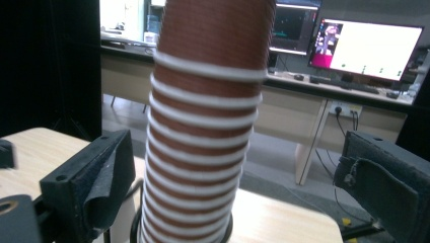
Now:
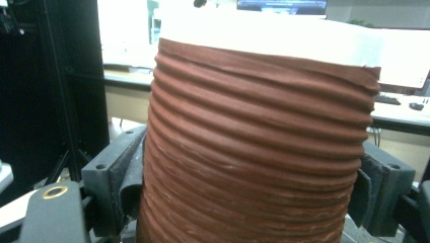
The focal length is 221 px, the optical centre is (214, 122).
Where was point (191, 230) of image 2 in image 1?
out of view
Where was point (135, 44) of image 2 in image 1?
[130, 27]
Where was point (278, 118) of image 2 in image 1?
out of view
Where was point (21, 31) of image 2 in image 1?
out of view
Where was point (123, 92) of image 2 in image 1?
[117, 69]
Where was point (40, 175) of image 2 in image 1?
hidden
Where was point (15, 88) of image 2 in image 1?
[11, 49]
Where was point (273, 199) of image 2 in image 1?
out of view
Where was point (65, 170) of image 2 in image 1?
hidden
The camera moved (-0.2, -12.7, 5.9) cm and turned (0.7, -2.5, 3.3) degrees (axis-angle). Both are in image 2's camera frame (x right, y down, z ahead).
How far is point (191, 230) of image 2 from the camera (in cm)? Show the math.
In image 1: out of view, so can't triangulate
Depth ≈ 5.9 cm
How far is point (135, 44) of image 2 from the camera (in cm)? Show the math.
In image 1: (130, 27)
Lens distortion: small
Corrected for the turn = (130, 27) rotated by (-0.7, 2.5, -3.3) degrees = (136, 36)
Parallax in y = 36 - 44 = -8 px, too small to triangulate
Depth ≈ 297.8 cm
